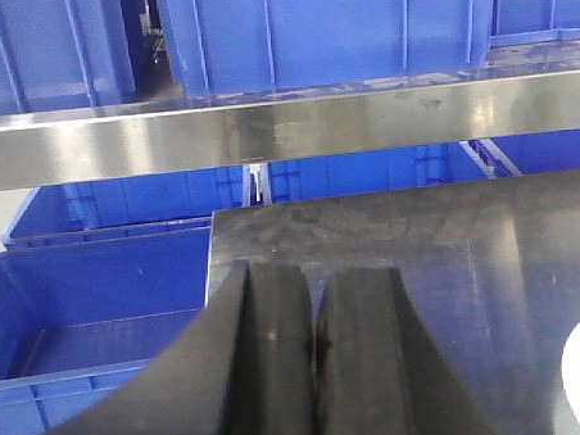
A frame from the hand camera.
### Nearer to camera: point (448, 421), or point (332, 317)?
point (448, 421)

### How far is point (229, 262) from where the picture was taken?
21.3 inches

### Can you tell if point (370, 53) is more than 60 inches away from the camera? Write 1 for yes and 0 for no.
0

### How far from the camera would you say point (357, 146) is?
23.4 inches

